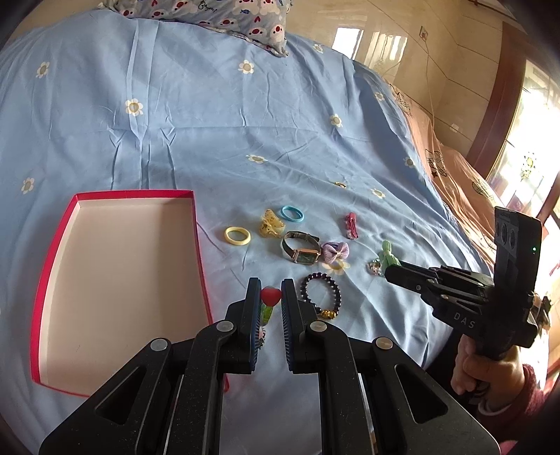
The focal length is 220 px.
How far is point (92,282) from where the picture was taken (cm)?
approx. 19.1 centimeters
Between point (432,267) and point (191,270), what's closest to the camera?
point (432,267)
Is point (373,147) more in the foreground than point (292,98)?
no
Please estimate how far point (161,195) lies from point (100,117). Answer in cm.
approx. 28.8 centimeters
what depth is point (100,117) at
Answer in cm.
approx. 32.3 centimeters
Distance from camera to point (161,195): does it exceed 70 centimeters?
no
